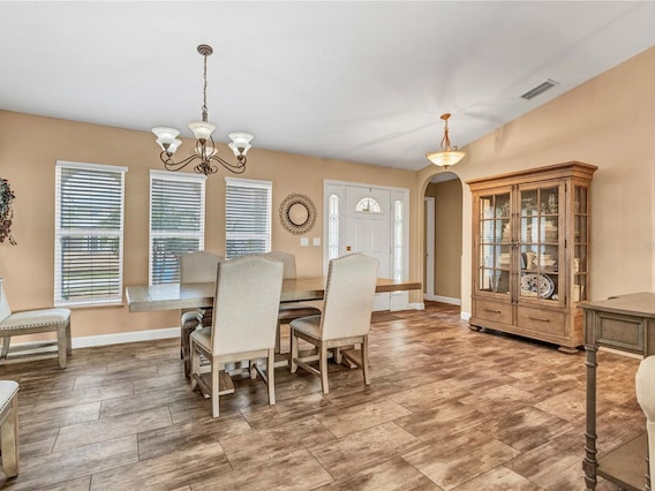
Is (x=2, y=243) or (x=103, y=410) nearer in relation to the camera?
(x=103, y=410)

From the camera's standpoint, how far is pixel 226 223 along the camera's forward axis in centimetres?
469

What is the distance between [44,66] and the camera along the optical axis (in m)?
2.94

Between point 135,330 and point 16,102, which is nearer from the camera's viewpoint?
point 16,102

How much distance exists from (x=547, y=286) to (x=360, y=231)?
2.64m

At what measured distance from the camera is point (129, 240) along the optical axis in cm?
410

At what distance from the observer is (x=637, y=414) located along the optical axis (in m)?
2.52

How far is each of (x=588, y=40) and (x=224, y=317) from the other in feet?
13.0

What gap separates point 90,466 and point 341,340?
1733 millimetres

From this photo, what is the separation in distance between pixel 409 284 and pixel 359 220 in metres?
2.65

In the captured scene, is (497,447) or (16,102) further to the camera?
(16,102)

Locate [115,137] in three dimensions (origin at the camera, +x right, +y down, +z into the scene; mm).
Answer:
(-2379, -1211, 4037)

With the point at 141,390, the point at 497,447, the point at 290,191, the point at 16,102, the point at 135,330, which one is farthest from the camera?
the point at 290,191

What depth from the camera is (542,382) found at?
10.1 feet

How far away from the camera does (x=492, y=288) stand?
4716mm

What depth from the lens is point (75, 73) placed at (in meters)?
3.04

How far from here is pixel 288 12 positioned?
256 centimetres

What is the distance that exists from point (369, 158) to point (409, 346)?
2.88 metres

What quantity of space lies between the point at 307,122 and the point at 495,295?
3149 mm

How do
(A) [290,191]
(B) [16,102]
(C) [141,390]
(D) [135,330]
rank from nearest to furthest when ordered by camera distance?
(C) [141,390], (B) [16,102], (D) [135,330], (A) [290,191]

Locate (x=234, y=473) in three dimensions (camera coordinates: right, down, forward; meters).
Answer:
(-0.46, 1.14, 1.81)

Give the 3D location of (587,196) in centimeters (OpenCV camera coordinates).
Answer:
(293, -55, 419)

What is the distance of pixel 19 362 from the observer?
10.8 ft
